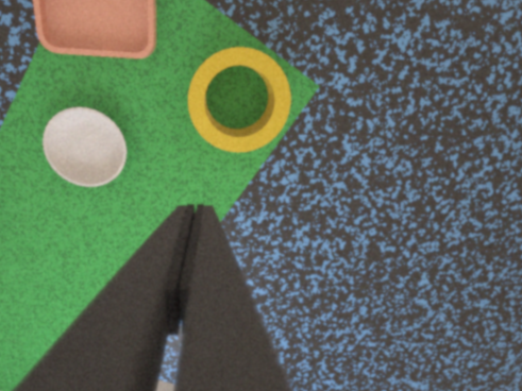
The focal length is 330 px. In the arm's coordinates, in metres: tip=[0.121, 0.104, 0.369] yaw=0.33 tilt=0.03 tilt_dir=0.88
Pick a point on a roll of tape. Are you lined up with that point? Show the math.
Roll of tape: at (259, 128)
Where the gripper would land: (212, 105)
Error right in the picture ≈ 0.055 m
Error up in the picture ≈ -0.020 m
Picture right, in the arm's axes = (cos(yaw), sin(yaw)) = (cos(0.33), sin(0.33)) = (0.946, 0.324)
Picture up, in the arm's axes = (-sin(yaw), cos(yaw)) = (-0.324, 0.946)
Move = error right × picture right + error up × picture up = 0.055 × (0.946, 0.324) + (-0.020) × (-0.324, 0.946) = (0.059, -0.001) m
New position = tip + move = (0.121, 0.104) + (0.059, -0.001) = (0.180, 0.103) m
Length of the move = √(0.059² + (-0.001)²) = 0.059 m
Lined up (within 0.02 m)? 0.059 ≥ 0.02, so no
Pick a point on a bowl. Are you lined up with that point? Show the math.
Bowl: at (84, 147)
Where the gripper would land: (212, 105)
Error right in the picture ≈ -0.159 m
Error up in the picture ≈ -0.050 m
Picture right, in the arm's axes = (cos(yaw), sin(yaw)) = (cos(0.33), sin(0.33)) = (0.946, 0.324)
Picture up, in the arm's axes = (-sin(yaw), cos(yaw)) = (-0.324, 0.946)
Move = error right × picture right + error up × picture up = -0.159 × (0.946, 0.324) + (-0.050) × (-0.324, 0.946) = (-0.134, -0.099) m
New position = tip + move = (0.121, 0.104) + (-0.134, -0.099) = (-0.013, 0.005) m
Length of the move = √((-0.134)² + (-0.099)²) = 0.167 m
Lined up (within 0.02 m)? 0.167 ≥ 0.02, so no
